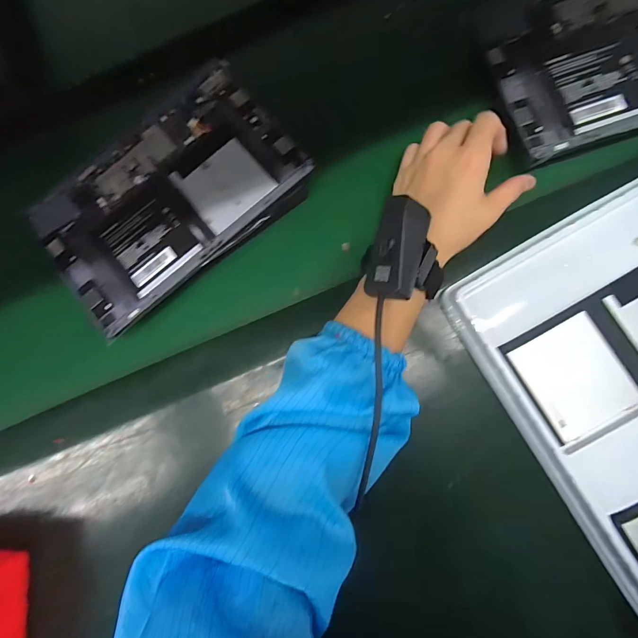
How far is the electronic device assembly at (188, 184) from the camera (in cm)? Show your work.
Edge pixels: (68, 287), (275, 118)
Real span ≈ 26.8 cm
Span in the image = √((275 − 68)² + (287 − 118)²) = 267 px
Focal length ≈ 340 px
Distance from the camera = focal length × real span / span in the image = 340 × 26.8 / 267 = 34.1 cm
